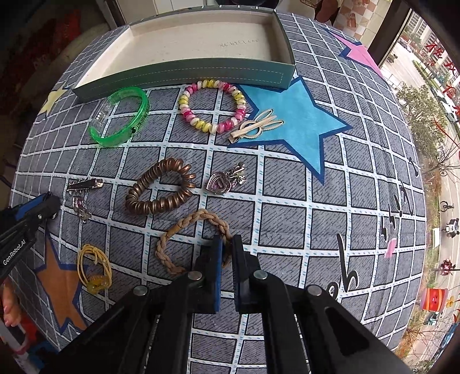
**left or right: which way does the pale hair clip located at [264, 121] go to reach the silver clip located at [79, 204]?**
left

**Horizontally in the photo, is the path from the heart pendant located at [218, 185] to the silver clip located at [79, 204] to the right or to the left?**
left

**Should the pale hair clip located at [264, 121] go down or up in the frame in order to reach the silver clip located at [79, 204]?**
down

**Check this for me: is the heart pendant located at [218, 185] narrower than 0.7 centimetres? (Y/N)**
N

